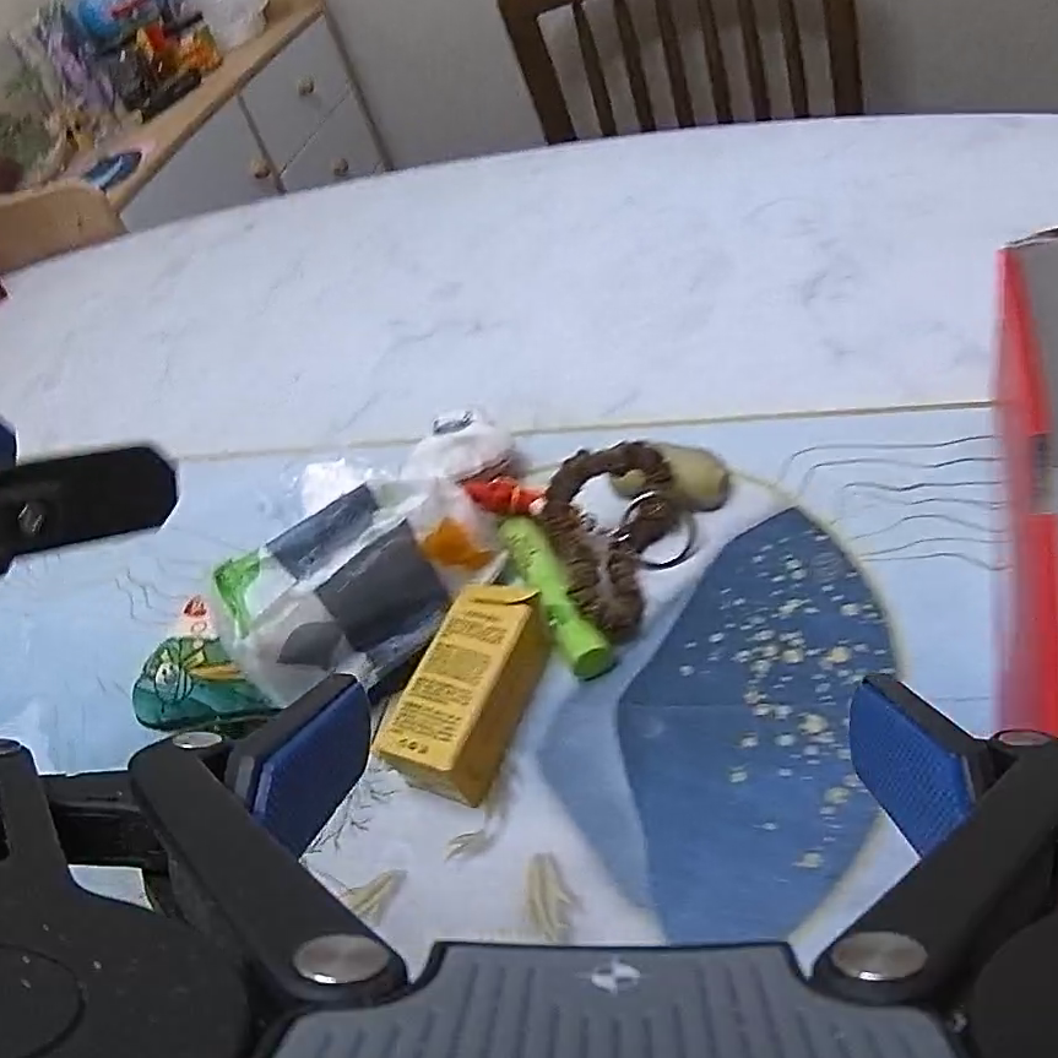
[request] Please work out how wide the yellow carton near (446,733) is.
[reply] About 4.1 centimeters across.
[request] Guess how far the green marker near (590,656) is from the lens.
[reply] Maybe 33.1 centimeters.
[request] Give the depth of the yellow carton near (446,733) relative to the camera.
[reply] About 30.0 centimeters from the camera.
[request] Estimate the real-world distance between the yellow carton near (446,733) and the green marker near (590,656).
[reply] About 6.1 centimeters apart.
